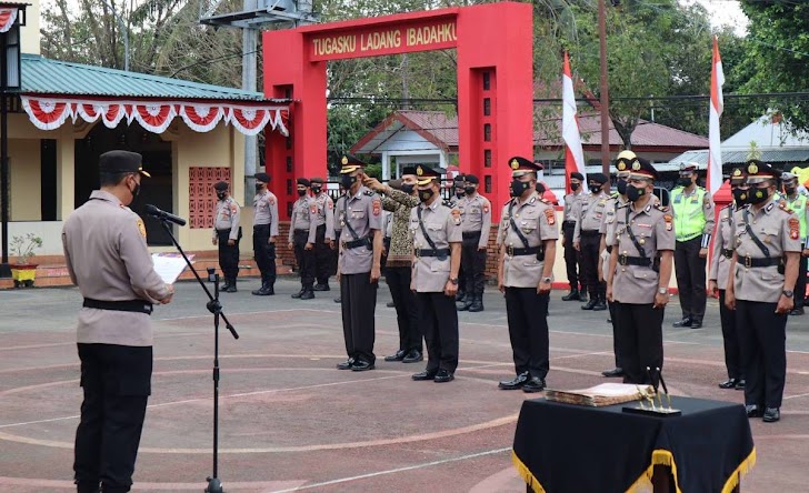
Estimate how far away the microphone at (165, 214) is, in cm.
707.8
